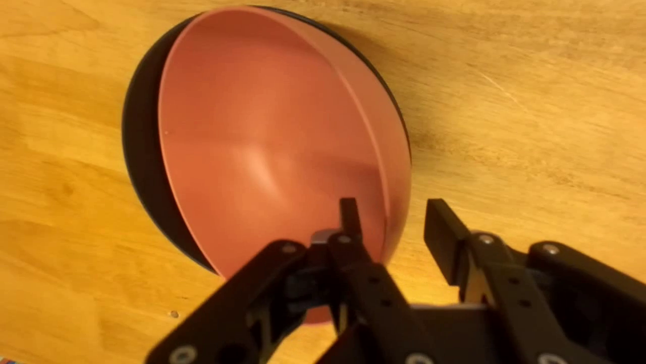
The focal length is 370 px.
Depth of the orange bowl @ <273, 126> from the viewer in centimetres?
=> 26.0
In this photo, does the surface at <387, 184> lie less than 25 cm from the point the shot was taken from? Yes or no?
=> yes
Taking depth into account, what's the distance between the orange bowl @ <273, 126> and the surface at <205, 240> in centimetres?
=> 9.2
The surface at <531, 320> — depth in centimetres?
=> 8.0
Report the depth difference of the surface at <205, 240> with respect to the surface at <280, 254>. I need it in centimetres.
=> 14.1
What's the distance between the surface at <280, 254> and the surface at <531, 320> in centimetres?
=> 6.8
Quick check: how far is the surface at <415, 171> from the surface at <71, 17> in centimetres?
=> 27.1
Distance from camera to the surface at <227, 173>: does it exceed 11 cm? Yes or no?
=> yes
